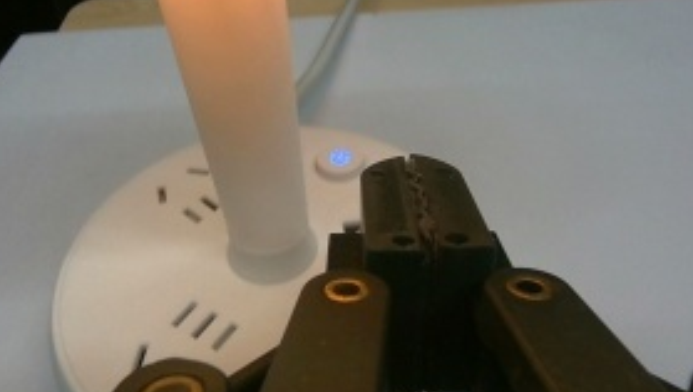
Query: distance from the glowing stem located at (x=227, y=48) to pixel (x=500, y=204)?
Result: 14 cm.
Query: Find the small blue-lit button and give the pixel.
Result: (x=339, y=157)
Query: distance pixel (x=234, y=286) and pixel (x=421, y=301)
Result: 8 cm.
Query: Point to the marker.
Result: I don't see the marker anywhere in the frame.
